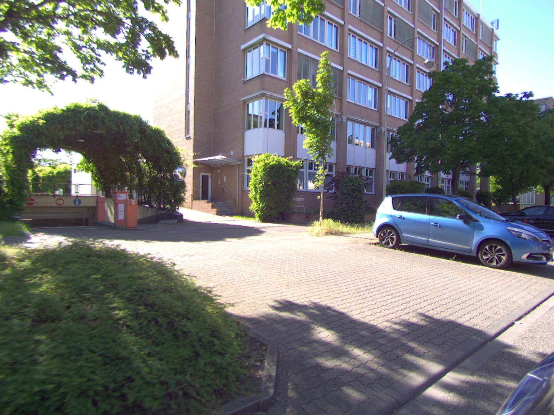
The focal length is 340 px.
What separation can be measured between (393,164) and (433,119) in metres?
11.8

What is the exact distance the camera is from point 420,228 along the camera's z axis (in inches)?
375

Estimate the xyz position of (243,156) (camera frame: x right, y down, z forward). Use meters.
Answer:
(-2.28, -3.30, 22.90)

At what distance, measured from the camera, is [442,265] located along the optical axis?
7.73 meters

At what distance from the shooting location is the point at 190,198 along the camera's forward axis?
24824 millimetres

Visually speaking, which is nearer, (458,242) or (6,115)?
(458,242)

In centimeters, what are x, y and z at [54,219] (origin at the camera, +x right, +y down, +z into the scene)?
(-1904, 97, 2856)

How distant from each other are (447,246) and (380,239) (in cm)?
212

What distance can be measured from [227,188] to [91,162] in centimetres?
1205

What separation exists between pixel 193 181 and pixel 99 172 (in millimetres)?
8240

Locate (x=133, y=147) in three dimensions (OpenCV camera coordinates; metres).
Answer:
(-8.00, -3.24, 18.83)

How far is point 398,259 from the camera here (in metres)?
8.04

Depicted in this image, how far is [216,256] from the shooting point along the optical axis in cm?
706

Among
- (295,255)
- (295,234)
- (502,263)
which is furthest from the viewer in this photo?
(295,234)

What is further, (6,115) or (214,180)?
(214,180)

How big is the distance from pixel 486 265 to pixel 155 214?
16.3 m

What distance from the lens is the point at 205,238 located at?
9.69 meters

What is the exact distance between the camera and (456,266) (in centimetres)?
774

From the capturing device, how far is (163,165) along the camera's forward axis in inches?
687

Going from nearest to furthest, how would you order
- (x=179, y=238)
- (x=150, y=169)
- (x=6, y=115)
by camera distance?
(x=179, y=238), (x=6, y=115), (x=150, y=169)

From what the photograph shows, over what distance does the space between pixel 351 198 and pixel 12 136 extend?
618 inches

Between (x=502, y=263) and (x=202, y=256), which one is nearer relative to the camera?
(x=202, y=256)

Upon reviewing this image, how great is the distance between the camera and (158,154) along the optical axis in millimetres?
17896
